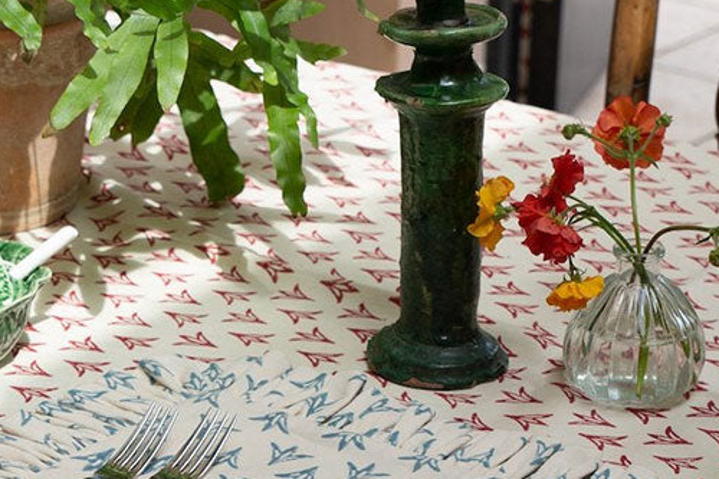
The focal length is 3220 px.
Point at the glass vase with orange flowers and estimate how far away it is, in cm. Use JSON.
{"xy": [634, 292], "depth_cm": 173.9}
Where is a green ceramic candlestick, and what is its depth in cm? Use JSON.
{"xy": [442, 179], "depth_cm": 174.1}
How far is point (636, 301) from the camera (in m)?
1.737
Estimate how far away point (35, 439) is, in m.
1.692
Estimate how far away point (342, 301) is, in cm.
188.1
